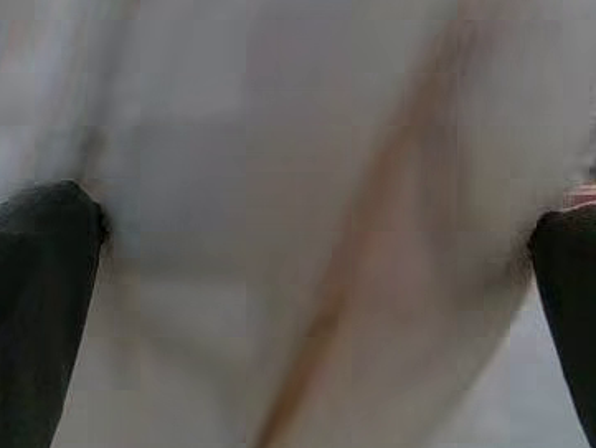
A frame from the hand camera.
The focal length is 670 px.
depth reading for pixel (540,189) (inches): 4
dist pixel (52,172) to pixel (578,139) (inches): 3
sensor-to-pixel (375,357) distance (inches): 4
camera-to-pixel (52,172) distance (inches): 4
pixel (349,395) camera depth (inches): 4
